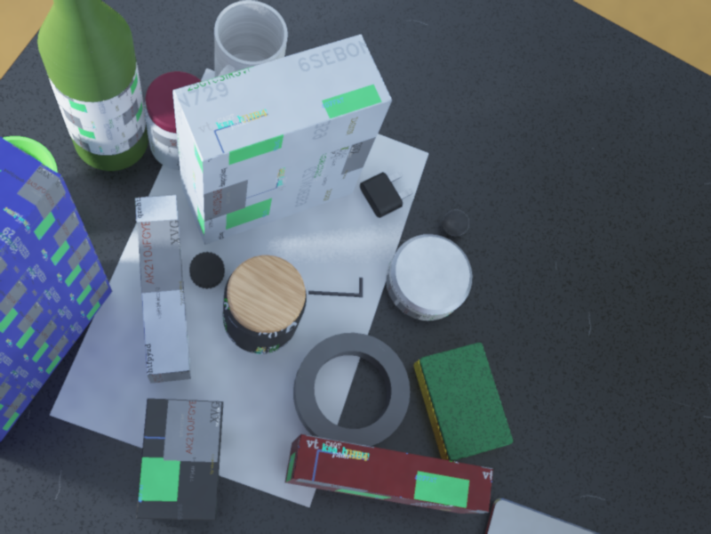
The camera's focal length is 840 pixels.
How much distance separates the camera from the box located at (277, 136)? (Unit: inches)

26.5 inches

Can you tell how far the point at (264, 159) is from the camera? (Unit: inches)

27.8 inches

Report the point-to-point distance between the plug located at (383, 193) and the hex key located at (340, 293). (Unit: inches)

4.6 inches

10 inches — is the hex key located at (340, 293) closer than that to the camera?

no

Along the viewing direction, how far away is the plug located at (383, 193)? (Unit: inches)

35.0 inches

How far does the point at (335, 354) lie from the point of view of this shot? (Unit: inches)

32.4 inches

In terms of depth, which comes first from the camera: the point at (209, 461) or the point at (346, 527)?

the point at (209, 461)

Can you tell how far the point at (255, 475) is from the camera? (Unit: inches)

31.6 inches

